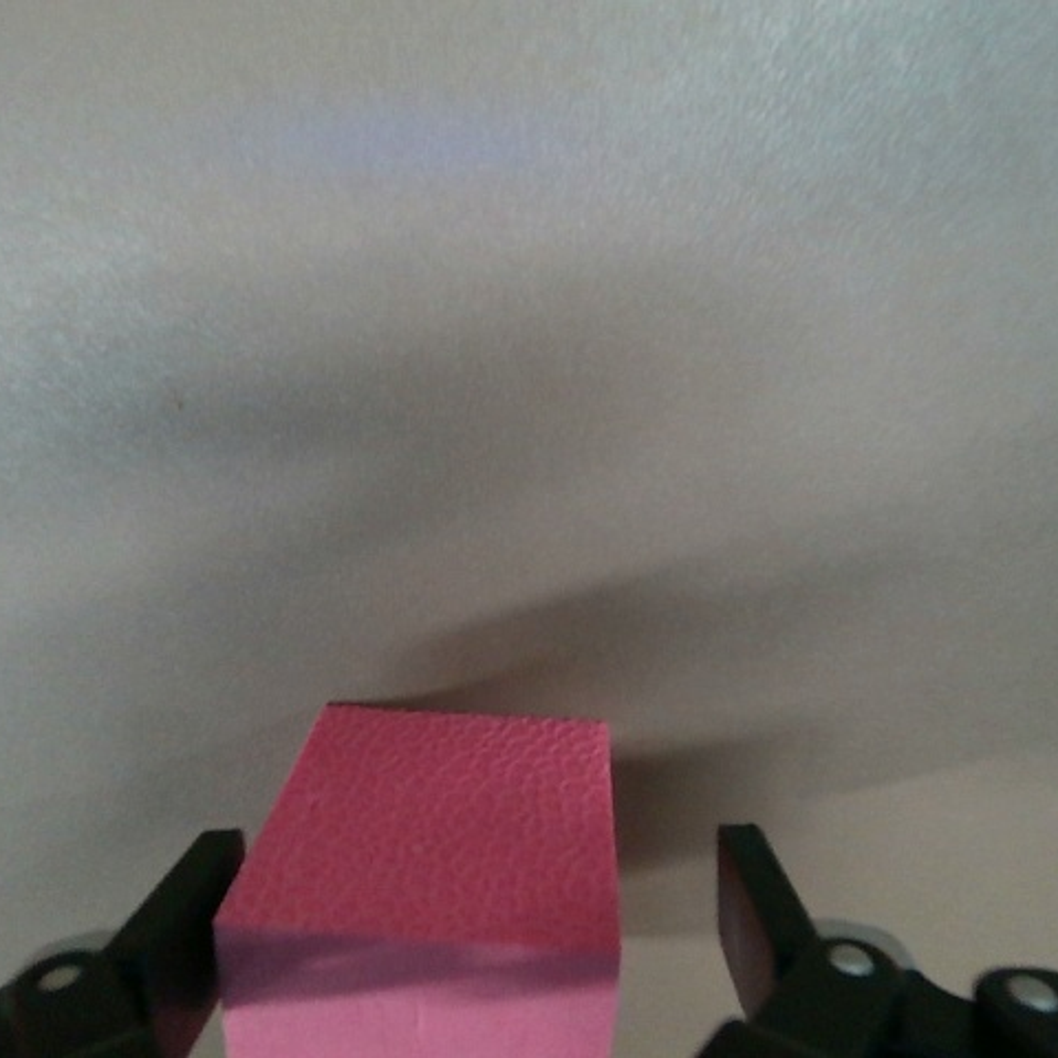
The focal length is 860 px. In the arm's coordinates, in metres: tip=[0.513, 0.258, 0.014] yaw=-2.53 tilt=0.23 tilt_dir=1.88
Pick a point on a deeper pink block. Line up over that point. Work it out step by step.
Deeper pink block: at (419, 909)
Where the gripper would land: (484, 842)
Offset right in the image ≈ -0.005 m
Offset up in the image ≈ 0.016 m (measured parallel to the ground, though from here the point appears below the landing spot)
Image right, in the arm's axes = (cos(yaw), sin(yaw)) = (cos(-2.53), sin(-2.53)) = (-0.819, -0.574)
Image up, in the arm's axes = (-sin(yaw), cos(yaw)) = (0.574, -0.819)
Move = offset right · image right + offset up · image up = -0.005 · (-0.819, -0.574) + 0.016 · (0.574, -0.819) = (0.013, -0.010) m
Target = tip + move = (0.513, 0.258) + (0.013, -0.010) = (0.526, 0.248) m
Length of the move = √(0.013² + (-0.010)²) = 0.016 m
Lined up before moving (within 0.02 m)? 0.016 < 0.02, so yes
